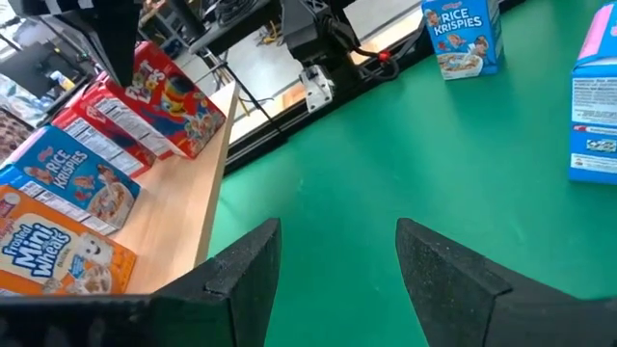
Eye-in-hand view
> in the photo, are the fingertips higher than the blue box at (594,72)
No.
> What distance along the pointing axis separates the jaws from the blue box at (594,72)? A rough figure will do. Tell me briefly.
The blue box at (594,72): 0.11 m.
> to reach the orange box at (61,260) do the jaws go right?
no
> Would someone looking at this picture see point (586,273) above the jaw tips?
No.
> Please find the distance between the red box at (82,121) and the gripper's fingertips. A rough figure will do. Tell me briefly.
0.42 m in a straight line.
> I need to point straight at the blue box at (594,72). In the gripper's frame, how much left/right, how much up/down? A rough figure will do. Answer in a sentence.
It's 0.17 m right and 0.05 m up.
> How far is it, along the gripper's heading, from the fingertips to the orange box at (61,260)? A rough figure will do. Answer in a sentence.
It's 0.11 m.
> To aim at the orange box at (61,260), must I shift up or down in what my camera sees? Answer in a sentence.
Move down in the image.
